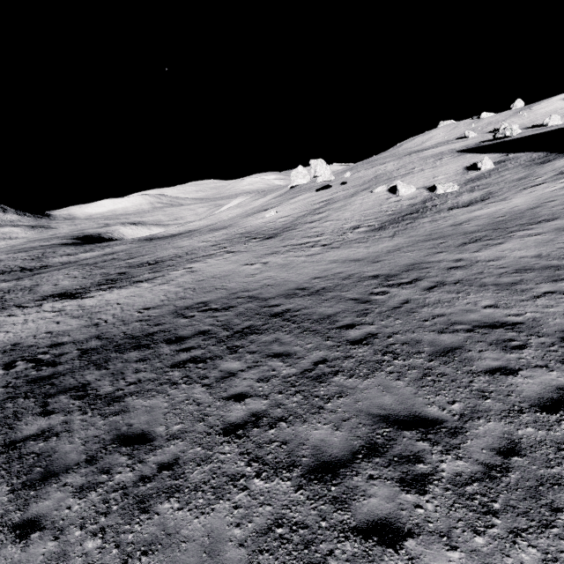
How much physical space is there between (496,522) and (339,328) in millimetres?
5894

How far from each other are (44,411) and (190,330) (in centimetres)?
513

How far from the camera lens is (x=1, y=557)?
439 centimetres

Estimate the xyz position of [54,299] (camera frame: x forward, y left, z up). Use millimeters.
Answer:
(25078, 20258, -1528)

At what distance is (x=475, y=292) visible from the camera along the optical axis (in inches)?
360

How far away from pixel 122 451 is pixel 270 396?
337 centimetres

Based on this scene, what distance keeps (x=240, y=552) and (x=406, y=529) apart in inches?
87.3

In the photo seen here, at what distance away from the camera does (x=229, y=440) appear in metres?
5.71

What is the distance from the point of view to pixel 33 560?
13.9 ft

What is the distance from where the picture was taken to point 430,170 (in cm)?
3341

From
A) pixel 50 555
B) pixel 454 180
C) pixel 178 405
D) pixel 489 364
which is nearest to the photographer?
pixel 50 555

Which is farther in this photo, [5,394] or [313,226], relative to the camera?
[313,226]

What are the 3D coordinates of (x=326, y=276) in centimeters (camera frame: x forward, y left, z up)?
(1462, -231, 30)

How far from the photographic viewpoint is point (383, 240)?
18.1 m

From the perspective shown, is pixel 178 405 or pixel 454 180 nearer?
pixel 178 405

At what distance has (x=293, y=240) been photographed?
86.6 feet

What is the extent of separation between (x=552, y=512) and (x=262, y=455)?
13.4 feet

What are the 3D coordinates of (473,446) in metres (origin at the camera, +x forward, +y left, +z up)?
(4.46, -3.03, -2.60)

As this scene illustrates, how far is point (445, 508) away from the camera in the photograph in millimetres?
3762

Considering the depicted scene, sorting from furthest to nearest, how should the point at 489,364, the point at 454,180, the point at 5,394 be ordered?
the point at 454,180, the point at 5,394, the point at 489,364

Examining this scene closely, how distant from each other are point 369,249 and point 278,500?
48.6 feet

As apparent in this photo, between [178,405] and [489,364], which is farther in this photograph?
[178,405]

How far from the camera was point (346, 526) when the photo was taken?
3805 millimetres
